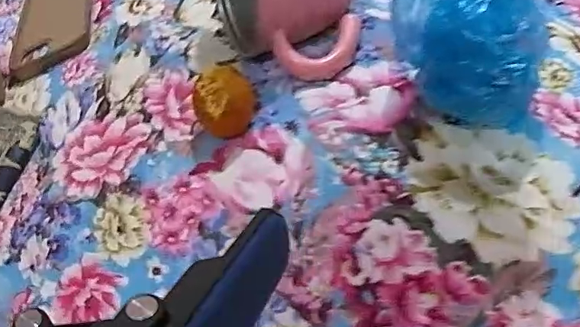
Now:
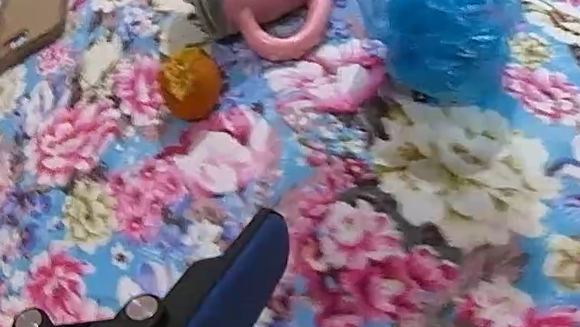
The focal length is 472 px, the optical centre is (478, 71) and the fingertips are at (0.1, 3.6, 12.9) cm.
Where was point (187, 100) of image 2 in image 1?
[222, 118]
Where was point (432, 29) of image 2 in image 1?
[465, 56]
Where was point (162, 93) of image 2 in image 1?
[195, 110]
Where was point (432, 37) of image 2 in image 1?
[466, 64]
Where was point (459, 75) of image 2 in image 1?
[491, 100]
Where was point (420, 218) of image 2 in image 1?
[454, 236]
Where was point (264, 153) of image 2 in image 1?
[299, 171]
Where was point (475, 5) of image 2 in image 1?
[508, 35]
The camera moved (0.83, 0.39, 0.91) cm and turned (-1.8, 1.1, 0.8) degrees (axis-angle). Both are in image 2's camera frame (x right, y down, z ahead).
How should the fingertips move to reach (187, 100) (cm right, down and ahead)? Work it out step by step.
Match in image 1: (222, 118)
Lens distortion: too large to triangulate
Depth ≈ 16.8 cm
Right of the camera ≈ -12.0 cm
Down from the camera ≈ 1.2 cm
From the fingertips = (right, down, depth) - fingertips = (-12.0, 1.2, 16.8) - (0.1, 3.6, 12.9) = (-12.1, -2.4, 3.9) cm
Is that point where the fingertips would close? no
